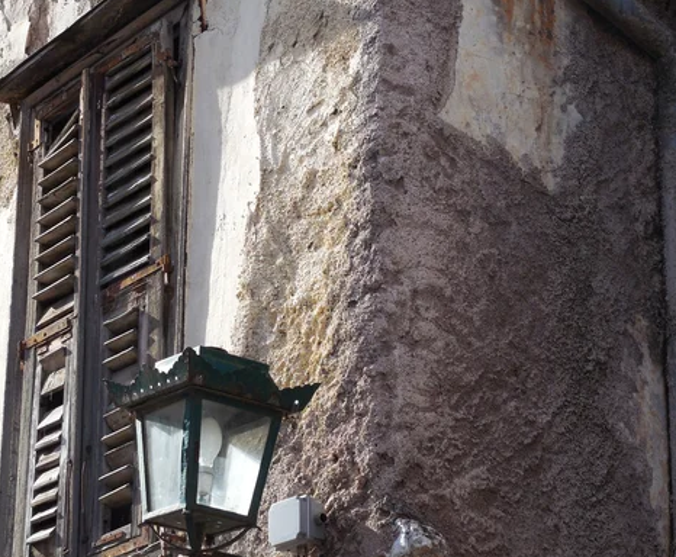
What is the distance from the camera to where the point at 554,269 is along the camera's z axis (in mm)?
5832

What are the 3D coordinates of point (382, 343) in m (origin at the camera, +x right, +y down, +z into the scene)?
(0.12, 0.17, 5.29)

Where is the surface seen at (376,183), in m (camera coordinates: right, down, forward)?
(0.11, -0.26, 5.49)

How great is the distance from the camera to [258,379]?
4.94 meters

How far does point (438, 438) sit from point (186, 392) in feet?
2.55

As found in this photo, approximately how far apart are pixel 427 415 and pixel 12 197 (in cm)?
221

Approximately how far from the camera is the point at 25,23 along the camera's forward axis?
24.0ft

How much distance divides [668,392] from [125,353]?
5.37ft

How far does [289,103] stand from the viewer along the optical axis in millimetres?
5863

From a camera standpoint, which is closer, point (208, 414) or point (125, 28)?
point (208, 414)

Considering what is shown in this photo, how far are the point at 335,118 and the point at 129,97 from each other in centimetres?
107

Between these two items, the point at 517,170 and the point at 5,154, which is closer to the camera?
the point at 517,170

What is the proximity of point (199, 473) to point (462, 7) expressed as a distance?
1838mm

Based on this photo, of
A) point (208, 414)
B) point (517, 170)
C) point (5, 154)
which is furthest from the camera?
point (5, 154)

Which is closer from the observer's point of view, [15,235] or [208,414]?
[208,414]

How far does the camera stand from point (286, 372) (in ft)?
18.0

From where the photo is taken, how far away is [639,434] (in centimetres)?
582

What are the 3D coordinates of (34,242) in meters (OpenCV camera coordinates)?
(-1.02, -0.12, 6.67)

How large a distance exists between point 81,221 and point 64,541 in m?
1.09

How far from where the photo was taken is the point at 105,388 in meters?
6.11

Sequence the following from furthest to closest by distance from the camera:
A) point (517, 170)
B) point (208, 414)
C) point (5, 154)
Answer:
point (5, 154), point (517, 170), point (208, 414)

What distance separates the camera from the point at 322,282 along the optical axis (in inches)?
216

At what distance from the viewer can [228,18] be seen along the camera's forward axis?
626 cm
